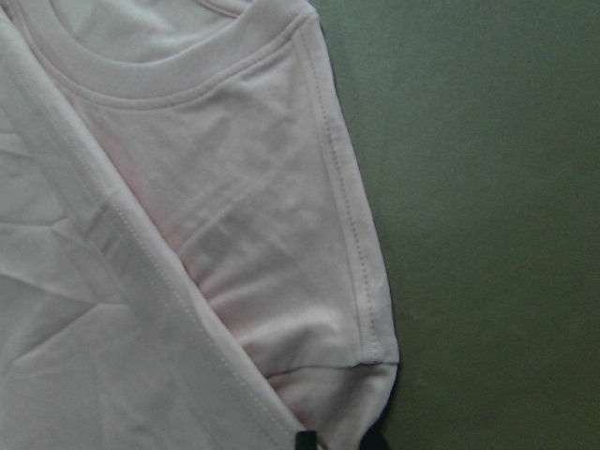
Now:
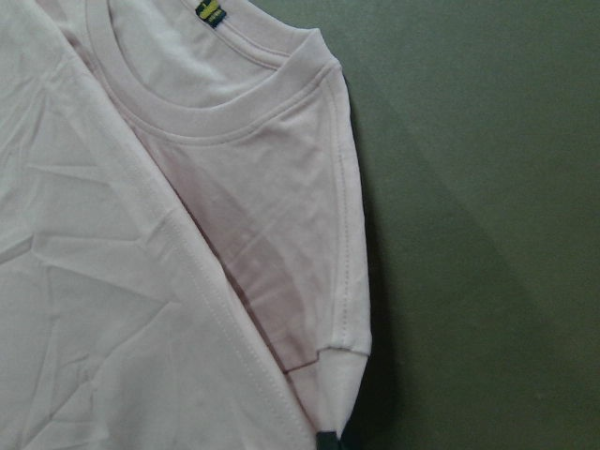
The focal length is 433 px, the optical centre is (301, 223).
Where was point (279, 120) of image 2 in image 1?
[240, 80]
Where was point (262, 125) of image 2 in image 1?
[217, 85]
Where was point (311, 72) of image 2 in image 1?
[281, 22]
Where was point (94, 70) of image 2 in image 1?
[13, 16]
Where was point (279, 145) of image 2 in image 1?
[237, 111]
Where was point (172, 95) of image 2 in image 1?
[107, 47]
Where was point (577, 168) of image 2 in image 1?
out of view
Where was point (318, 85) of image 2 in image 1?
[289, 39]
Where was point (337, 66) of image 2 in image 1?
[314, 15]
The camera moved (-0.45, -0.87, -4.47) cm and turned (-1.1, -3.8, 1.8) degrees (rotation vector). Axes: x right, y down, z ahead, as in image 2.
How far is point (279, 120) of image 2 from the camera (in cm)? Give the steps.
Match in image 1: (240, 80)
Lens distortion: small
With the camera's turn undone = (240, 80) rotated by (1.1, 3.8, -1.8) degrees = (264, 73)
Disparity in y = 73 - 120 = -47 px
Pixels from centre = 73 - 223 = -150 px
Depth = (focal length · move down - pixels from centre · move ahead) / disparity = (433 · (-0.87) - (-150) · (-4.47)) / (-47) = (-376.71 - 670.5) / (-47) = -1047.21 / (-47) = 22.3 cm
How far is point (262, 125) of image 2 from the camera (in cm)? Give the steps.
Match in image 1: (217, 85)
Lens distortion: small
With the camera's turn undone = (217, 85) rotated by (1.1, 3.8, -1.8) degrees = (242, 80)
Disparity in y = 80 - 125 = -45 px
Pixels from centre = 80 - 223 = -143 px
Depth = (focal length · move down - pixels from centre · move ahead) / disparity = (433 · (-0.87) - (-143) · (-4.47)) / (-45) = (-376.71 - 639.21) / (-45) = -1015.92 / (-45) = 22.6 cm
